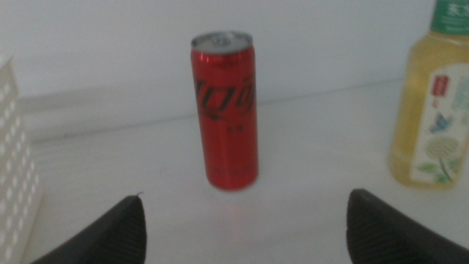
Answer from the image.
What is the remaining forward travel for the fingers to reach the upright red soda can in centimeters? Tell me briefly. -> About 16.7 centimeters, forward only.
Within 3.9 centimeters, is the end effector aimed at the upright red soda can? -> yep
